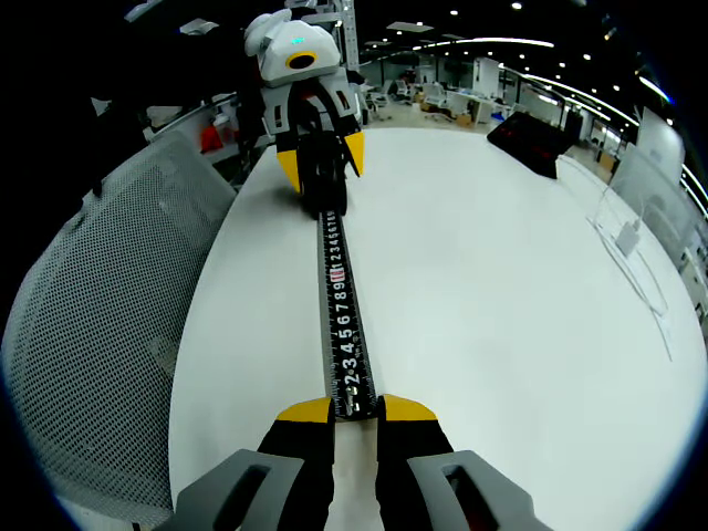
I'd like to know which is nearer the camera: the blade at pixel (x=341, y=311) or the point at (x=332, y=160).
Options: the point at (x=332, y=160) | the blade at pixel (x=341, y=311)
the blade at pixel (x=341, y=311)
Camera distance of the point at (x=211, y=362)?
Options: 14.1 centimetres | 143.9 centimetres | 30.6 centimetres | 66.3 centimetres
14.1 centimetres
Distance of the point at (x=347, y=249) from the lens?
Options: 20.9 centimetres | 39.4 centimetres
20.9 centimetres
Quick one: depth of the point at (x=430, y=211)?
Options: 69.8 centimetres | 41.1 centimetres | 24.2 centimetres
24.2 centimetres
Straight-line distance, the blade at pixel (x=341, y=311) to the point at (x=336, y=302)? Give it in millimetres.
8 millimetres
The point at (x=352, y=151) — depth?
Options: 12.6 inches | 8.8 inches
8.8 inches
